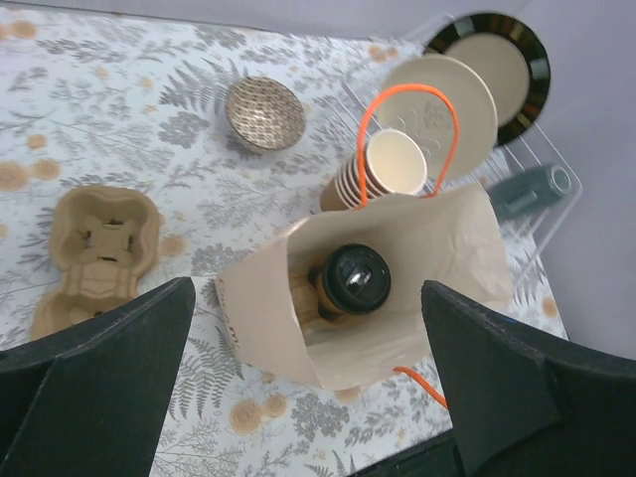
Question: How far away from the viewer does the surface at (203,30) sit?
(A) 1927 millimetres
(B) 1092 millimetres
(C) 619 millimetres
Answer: C

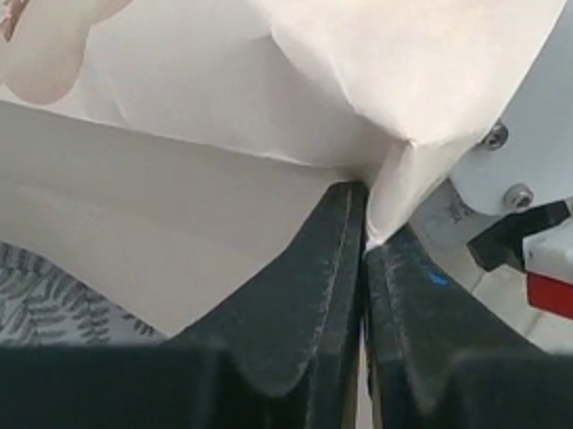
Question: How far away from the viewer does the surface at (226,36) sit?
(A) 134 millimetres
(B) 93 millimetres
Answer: A

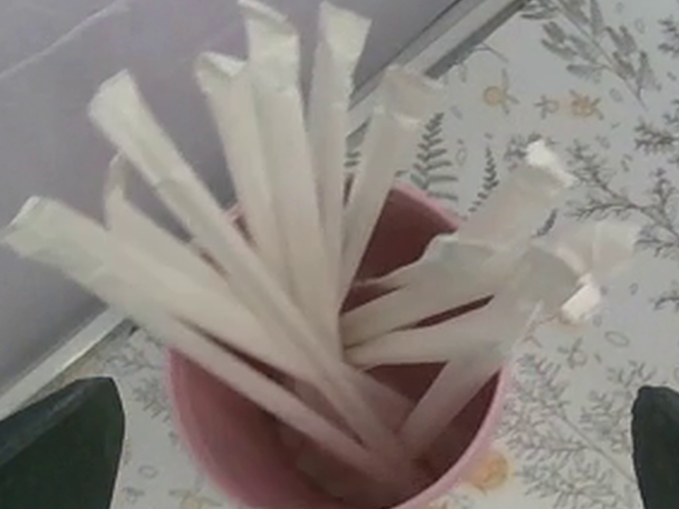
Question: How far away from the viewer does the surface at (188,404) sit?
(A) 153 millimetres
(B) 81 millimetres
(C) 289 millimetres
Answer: C

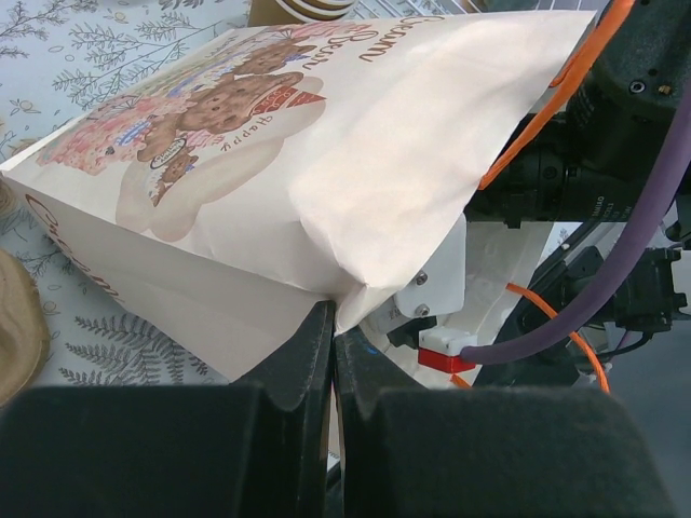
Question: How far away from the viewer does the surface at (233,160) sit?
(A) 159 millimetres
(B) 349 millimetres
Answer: A

